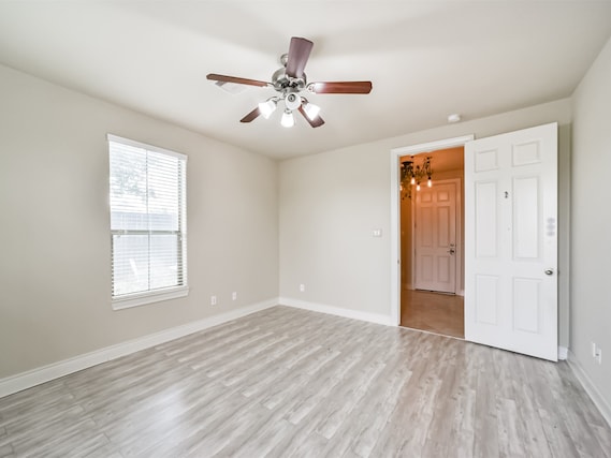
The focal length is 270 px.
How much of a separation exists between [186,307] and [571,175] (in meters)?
4.53

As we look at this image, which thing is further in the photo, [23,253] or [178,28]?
[23,253]

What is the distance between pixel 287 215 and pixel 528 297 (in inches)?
138

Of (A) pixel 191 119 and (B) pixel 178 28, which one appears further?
(A) pixel 191 119

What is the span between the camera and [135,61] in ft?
6.77

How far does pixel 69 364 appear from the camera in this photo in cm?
239

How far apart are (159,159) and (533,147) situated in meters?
4.13

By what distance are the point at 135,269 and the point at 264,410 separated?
2091 mm

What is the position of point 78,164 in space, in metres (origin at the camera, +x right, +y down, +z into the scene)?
(-2.19, -0.62, 2.49)

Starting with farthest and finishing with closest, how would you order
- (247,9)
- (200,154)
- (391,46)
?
1. (200,154)
2. (391,46)
3. (247,9)

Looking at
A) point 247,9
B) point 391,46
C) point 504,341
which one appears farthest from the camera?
point 504,341

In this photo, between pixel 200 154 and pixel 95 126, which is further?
pixel 200 154

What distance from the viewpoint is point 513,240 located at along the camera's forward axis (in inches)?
119

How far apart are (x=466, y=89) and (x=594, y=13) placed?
906 millimetres

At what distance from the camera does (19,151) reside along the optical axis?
2156 millimetres

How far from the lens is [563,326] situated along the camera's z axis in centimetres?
289

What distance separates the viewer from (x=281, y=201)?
5030mm

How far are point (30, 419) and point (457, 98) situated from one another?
448 cm

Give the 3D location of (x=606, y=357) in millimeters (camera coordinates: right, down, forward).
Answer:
(2133, 917, 2032)

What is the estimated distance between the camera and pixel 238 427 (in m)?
1.79

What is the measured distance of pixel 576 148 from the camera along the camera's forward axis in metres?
2.73

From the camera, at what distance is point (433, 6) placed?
1.65 metres

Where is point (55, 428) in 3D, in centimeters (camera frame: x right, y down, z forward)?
(-169, 135, 173)
